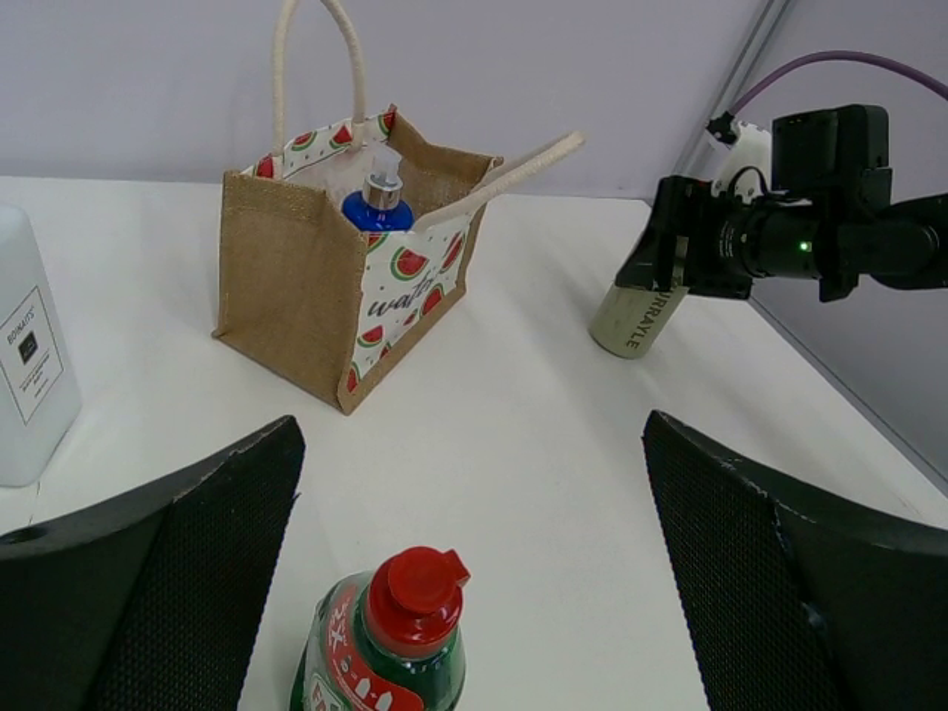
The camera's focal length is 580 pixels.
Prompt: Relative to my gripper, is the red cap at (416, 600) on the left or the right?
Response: left

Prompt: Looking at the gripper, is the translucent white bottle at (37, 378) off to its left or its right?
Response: left

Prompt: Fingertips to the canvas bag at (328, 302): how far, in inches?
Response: 11.7

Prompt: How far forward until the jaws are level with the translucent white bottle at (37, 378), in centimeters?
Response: 12.5

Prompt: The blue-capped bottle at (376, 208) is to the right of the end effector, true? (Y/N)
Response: N.

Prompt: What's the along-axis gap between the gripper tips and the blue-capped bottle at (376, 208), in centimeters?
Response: 28.3

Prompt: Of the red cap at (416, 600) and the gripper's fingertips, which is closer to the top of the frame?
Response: The gripper's fingertips.

